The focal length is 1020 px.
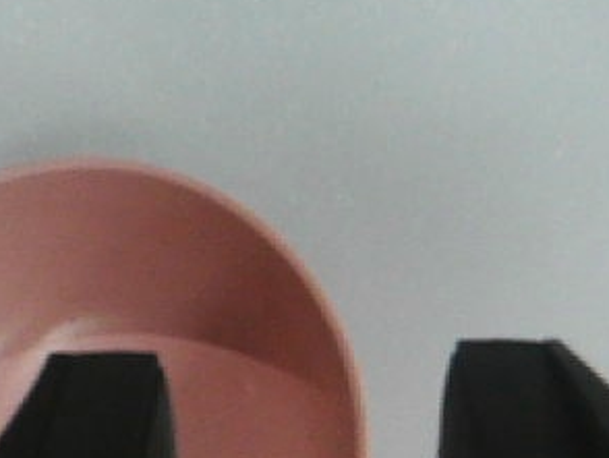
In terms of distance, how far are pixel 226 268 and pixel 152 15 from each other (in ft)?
0.318

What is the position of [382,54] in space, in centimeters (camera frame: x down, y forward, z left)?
(-5.4, 31.2, -2.4)

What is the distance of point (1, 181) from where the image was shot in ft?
0.796

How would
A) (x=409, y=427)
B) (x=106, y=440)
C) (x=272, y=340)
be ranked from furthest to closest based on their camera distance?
(x=409, y=427)
(x=272, y=340)
(x=106, y=440)

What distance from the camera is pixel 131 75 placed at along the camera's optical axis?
0.309m

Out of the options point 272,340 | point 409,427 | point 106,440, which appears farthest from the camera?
point 409,427

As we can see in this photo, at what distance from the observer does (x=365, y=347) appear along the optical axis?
0.298m

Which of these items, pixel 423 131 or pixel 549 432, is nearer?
pixel 549 432

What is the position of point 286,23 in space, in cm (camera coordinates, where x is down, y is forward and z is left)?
(-6.4, 31.3, 0.5)

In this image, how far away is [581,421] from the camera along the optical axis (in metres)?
0.095

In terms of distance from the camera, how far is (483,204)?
0.304 meters

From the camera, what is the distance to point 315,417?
0.262 metres

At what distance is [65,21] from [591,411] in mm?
253

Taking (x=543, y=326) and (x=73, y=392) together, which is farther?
(x=543, y=326)

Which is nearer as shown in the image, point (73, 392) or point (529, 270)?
point (73, 392)

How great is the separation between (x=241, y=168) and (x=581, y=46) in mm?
111

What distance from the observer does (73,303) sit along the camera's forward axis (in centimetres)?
28.3

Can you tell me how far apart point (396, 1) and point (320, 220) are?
0.074 m

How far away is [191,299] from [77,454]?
18.3 centimetres

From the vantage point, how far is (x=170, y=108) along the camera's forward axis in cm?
30.7

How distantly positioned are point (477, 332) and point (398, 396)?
0.029 m

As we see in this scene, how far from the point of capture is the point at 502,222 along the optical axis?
0.304 m

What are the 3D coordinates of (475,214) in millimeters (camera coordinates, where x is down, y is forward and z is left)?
(-4, 304, -51)
